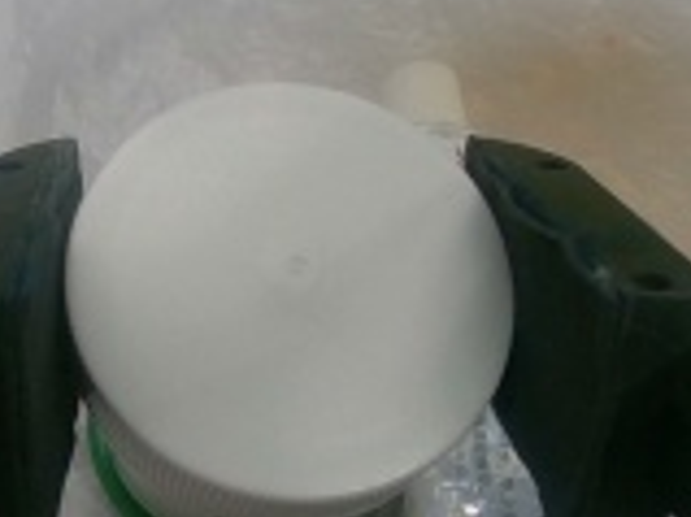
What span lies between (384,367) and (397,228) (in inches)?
0.59

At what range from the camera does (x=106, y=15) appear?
0.556 feet

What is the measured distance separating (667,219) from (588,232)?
0.09 meters

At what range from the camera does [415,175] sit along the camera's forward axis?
10.3cm

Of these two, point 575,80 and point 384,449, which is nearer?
point 384,449

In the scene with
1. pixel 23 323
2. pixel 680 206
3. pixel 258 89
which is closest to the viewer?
pixel 23 323

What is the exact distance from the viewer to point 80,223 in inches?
3.70

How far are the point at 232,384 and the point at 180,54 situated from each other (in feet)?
0.32

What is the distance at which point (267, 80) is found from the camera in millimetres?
174

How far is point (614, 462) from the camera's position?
0.08 m

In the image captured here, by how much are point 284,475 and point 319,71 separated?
107mm

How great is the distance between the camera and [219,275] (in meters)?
0.09

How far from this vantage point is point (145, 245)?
0.09 metres

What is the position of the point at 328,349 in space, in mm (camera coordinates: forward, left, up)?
(92, 2, -9)

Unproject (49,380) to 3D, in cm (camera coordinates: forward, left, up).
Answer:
(8.4, 2.7, -1.1)

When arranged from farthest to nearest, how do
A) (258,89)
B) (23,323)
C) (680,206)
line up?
(680,206), (258,89), (23,323)

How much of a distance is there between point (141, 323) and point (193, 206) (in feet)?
0.04

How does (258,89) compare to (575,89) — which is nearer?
(258,89)

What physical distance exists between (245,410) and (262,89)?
3.7cm

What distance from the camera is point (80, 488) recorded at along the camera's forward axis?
12.1 centimetres

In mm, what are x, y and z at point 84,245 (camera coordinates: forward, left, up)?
(92, 26, 1)

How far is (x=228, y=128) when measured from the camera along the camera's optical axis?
10.1 centimetres
